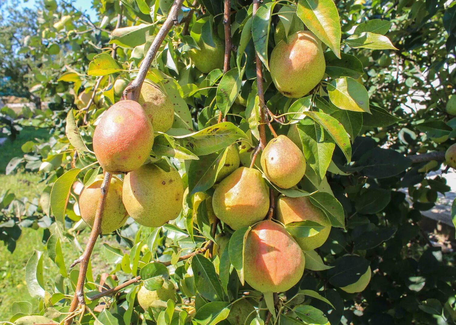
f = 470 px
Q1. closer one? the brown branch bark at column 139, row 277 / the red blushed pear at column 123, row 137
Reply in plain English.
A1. Measured from the camera, the closer of the brown branch bark at column 139, row 277 and the red blushed pear at column 123, row 137 is the red blushed pear.

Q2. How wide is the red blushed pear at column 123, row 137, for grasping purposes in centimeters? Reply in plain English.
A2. The width of the red blushed pear at column 123, row 137 is 5.6 centimetres.

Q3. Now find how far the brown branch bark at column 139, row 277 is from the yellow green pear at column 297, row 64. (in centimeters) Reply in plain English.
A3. A straight line from the yellow green pear at column 297, row 64 to the brown branch bark at column 139, row 277 would be 34.1 centimetres long.

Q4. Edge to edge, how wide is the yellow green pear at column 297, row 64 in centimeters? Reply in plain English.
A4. The width of the yellow green pear at column 297, row 64 is 6.4 centimetres.

